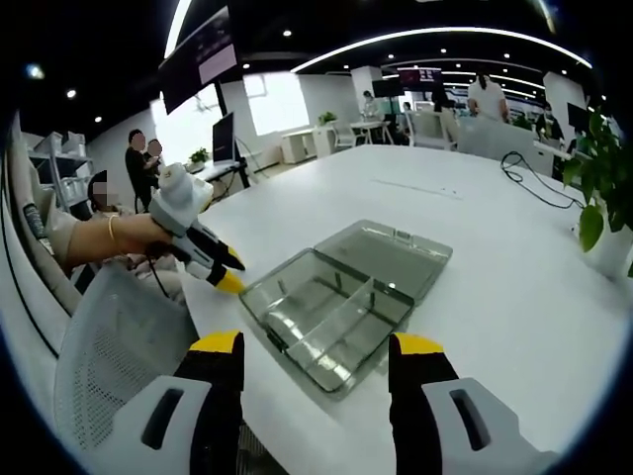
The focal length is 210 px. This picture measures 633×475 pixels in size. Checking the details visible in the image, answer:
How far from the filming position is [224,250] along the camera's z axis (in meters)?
0.309

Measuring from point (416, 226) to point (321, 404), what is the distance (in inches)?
12.70

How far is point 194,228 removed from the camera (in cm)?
27.0

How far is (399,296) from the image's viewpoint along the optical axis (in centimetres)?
18.8

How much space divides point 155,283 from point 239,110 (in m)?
4.721

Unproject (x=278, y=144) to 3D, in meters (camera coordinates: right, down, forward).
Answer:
(-0.964, -2.404, 4.741)

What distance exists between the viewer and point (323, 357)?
0.621 feet

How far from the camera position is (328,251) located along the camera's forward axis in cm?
29.1

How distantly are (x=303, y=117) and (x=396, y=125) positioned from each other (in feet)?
8.496

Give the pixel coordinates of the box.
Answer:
(327, 311)

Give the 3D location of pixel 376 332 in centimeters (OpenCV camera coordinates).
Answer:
(6.3, 9.6, 20.2)

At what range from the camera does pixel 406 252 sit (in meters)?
0.263

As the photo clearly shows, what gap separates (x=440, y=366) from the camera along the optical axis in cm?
6.4

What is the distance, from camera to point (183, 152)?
11.519ft

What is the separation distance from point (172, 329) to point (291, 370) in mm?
184

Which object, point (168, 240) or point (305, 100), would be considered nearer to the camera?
point (168, 240)

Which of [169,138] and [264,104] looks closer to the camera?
[169,138]

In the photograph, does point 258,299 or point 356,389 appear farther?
point 258,299
